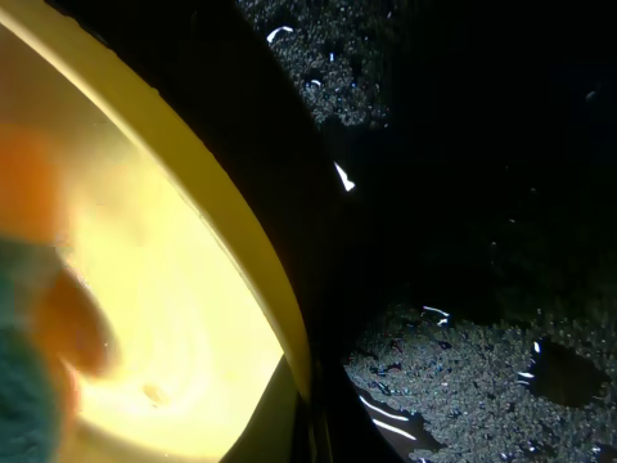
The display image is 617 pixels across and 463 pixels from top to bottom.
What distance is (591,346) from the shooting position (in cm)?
7.2

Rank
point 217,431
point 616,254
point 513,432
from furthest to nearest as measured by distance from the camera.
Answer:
point 217,431
point 513,432
point 616,254

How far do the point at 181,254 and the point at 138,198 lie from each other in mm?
15

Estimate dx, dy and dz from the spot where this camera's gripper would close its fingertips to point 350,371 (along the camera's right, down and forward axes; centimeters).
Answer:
(1.2, -0.2, 0.1)

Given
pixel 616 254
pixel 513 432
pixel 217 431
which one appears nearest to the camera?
pixel 616 254

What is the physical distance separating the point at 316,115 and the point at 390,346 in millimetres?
50

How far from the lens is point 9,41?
0.072 meters

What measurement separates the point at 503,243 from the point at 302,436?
1.73 inches

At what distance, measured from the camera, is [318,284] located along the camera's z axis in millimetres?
84

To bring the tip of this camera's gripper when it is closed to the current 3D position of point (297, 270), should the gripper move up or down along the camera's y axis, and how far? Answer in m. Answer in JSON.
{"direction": "up", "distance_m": 0.027}

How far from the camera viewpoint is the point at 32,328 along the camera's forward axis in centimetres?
10.9

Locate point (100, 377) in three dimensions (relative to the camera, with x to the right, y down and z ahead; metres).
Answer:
(-0.066, 0.046, 0.130)

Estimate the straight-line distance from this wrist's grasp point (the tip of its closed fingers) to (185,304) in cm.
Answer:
3.2

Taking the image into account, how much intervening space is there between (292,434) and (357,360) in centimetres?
3.5

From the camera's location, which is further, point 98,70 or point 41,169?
point 41,169

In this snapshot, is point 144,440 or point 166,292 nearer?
point 166,292

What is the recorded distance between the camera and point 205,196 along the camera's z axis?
0.069m

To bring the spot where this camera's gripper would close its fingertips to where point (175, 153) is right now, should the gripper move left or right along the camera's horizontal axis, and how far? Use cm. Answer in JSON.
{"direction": "left", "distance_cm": 2.0}

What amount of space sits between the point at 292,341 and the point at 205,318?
3.3 centimetres

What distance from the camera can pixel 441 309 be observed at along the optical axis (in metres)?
0.078

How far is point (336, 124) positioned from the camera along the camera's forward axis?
66 millimetres

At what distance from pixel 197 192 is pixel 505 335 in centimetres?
6.0

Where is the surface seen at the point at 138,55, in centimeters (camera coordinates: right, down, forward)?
(-2.9, -3.0, 6.9)

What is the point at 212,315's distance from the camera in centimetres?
9.8

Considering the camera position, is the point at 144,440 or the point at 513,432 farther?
the point at 144,440

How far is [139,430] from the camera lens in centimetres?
14.0

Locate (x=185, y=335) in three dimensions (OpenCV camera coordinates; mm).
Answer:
(-32, 27, 106)
